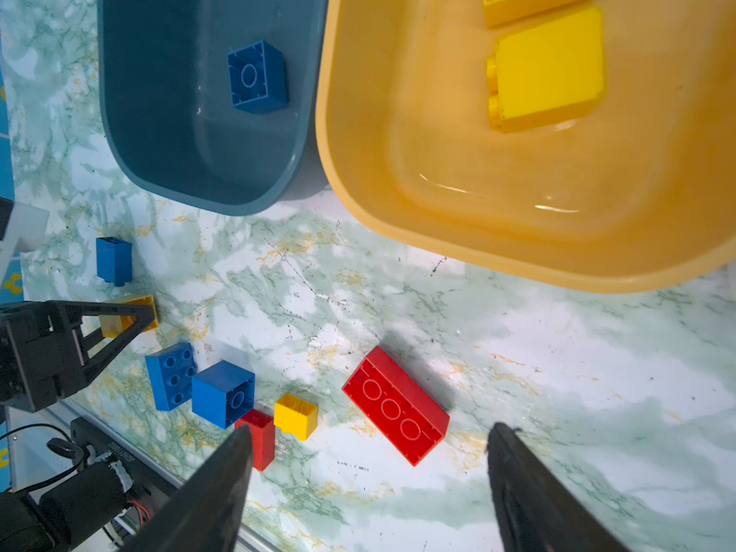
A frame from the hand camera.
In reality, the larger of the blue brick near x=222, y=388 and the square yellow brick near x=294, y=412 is the blue brick.
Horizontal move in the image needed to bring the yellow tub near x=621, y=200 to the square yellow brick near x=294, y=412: left.
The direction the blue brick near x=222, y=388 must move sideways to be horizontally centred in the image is right.
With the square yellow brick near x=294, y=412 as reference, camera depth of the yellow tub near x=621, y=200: closer.
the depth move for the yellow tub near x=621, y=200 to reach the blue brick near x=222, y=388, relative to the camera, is farther
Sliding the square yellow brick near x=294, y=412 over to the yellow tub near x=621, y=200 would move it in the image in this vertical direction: up.
